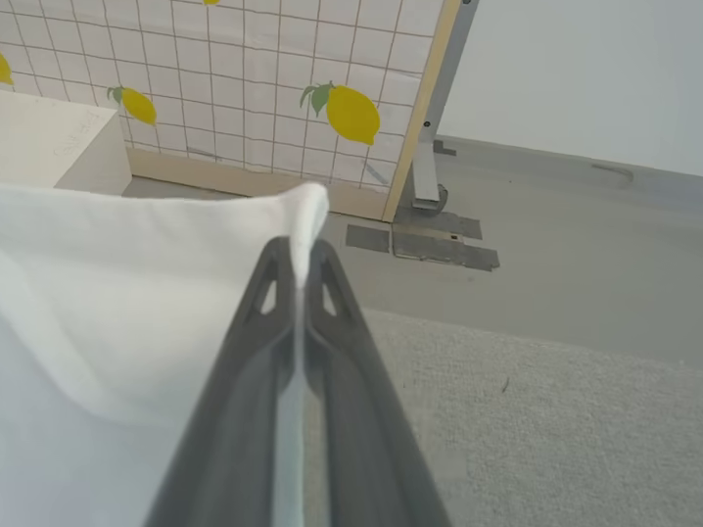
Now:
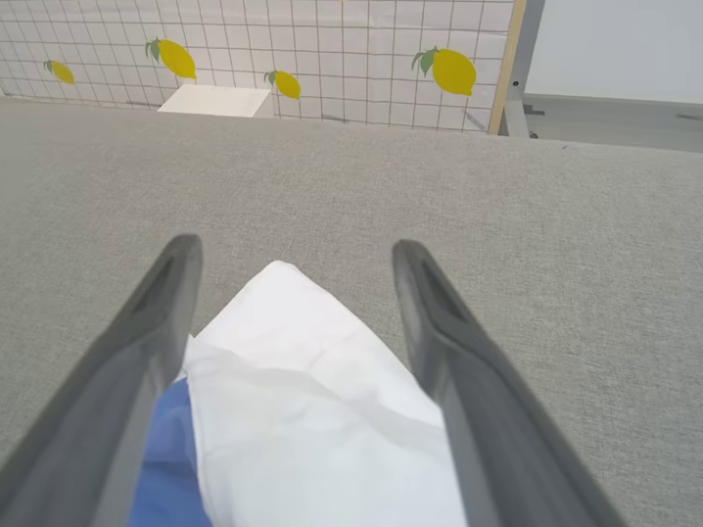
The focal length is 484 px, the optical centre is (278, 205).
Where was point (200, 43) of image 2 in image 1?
[13, 39]
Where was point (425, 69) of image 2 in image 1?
[317, 107]
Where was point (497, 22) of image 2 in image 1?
[411, 60]
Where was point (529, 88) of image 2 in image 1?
[441, 131]
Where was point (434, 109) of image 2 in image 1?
[327, 155]
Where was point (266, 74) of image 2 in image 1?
[109, 90]
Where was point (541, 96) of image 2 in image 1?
[455, 138]
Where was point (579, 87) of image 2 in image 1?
[496, 133]
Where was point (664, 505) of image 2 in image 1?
out of view
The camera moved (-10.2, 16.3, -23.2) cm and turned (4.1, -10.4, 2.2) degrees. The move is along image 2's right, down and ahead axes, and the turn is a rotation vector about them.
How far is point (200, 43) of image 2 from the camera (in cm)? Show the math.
In image 1: (13, 39)
Lens distortion: small
Without the rotation = (13, 39) rotated by (-4.1, 10.4, -2.2) degrees = (117, 96)
Parallax in x = 117 - 200 = -83 px
Pixels from centre = 117 - 278 = -161 px
Depth = (focal length * move right - pixels from centre * move ahead) / parallax = (484 * (-10.2) - (-161) * (-23.2)) / (-83) = (-4936.8 - 3735.2) / (-83) = -8672 / (-83) = 104.5 cm
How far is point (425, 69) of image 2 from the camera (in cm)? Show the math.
In image 1: (317, 107)
Lens distortion: small
Without the rotation = (317, 107) rotated by (-4.1, 10.4, -2.2) degrees = (403, 137)
Parallax in y = 137 - 69 = 68 px
Pixels from centre = 137 - 205 = -68 px
Depth = (focal length * move down - pixels from centre * move ahead) / parallax = (484 * 16.3 - (-68) * (-23.2)) / 68 = (7889.2 - 1577.6) / 68 = 6311.6 / 68 = 92.8 cm
